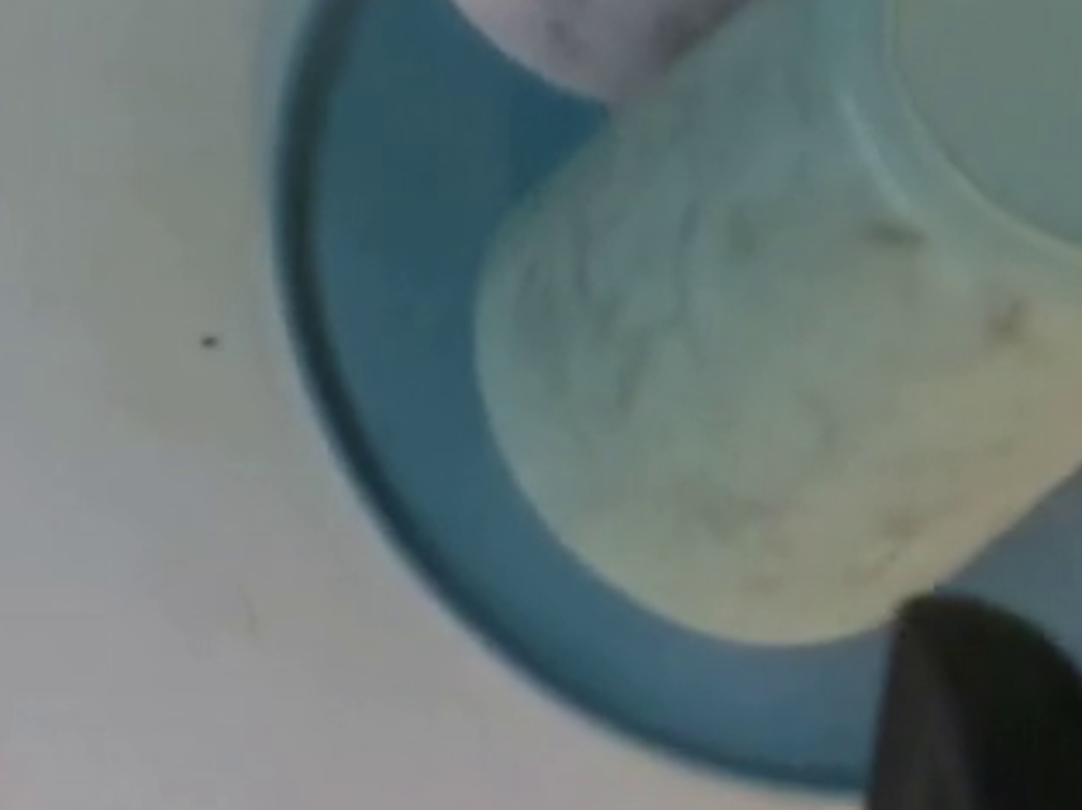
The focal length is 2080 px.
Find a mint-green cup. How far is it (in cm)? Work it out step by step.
Location: (935, 215)
Edges: (706, 42), (1077, 469)
Span in pixels = sqrt((1077 - 706)^2 + (469 - 42)^2) = 566 px
Physical span ≈ 6.4 cm
Depth = focal length * physical span / span in pixels = 2080 * 6.4 / 566 = 23.5 cm
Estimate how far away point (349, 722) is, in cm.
33.5
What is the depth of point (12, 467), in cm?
33.9
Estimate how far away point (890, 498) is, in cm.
24.5
